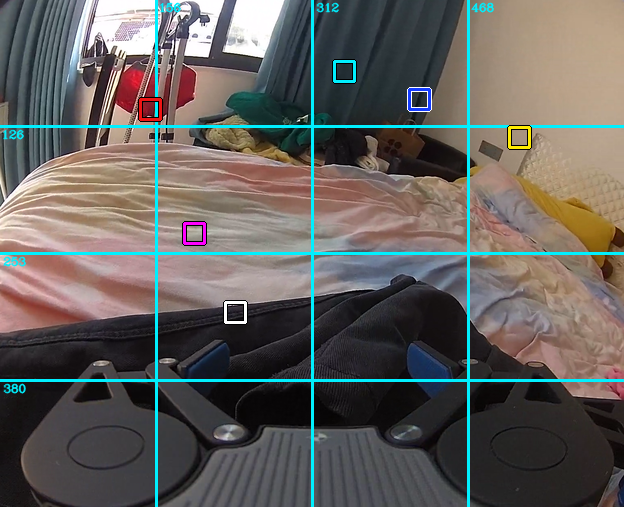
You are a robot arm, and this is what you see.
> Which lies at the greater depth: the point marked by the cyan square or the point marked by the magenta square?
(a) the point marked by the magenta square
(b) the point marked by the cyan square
b
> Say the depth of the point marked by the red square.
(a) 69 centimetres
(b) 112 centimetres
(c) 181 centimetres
b
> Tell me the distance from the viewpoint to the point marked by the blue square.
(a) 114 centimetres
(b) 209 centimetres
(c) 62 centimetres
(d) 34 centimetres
b
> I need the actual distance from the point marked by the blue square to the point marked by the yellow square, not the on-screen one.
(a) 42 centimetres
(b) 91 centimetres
b
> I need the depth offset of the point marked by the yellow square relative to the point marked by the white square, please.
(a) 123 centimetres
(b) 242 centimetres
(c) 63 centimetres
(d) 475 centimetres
a
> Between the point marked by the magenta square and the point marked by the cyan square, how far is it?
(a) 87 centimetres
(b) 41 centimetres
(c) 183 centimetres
c
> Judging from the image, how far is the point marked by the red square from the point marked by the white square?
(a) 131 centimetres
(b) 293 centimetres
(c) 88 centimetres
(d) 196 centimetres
a
